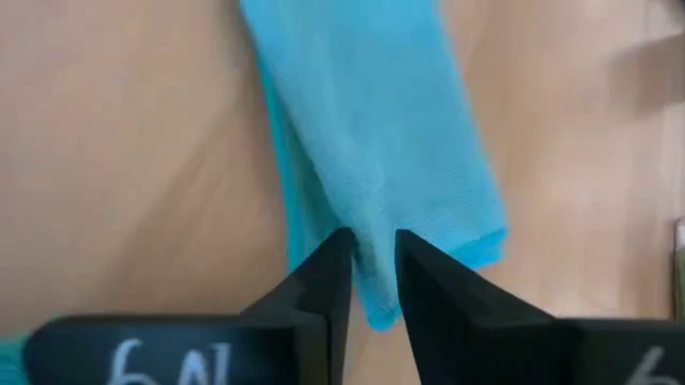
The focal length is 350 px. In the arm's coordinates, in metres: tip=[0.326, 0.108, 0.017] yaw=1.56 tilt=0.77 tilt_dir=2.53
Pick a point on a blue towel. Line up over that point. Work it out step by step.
Blue towel: at (383, 167)
Spot straight below the gripper: (327, 258)
Error right in the picture ≈ 0.025 m
Error up in the picture ≈ 0.040 m
Picture right, in the arm's axes = (cos(yaw), sin(yaw)) = (cos(1.56), sin(1.56)) = (0.011, 1.000)
Picture up, in the arm's axes = (-sin(yaw), cos(yaw)) = (-1.000, 0.011)
Move = error right × picture right + error up × picture up = 0.025 × (0.011, 1.000) + 0.040 × (-1.000, 0.011) = (-0.040, 0.025) m
New position = tip + move = (0.326, 0.108) + (-0.040, 0.025) = (0.286, 0.133) m
Length of the move = √((-0.040)² + 0.025²) = 0.047 m
Lined up before moving (within 0.02 m)? 0.047 ≥ 0.02, so no
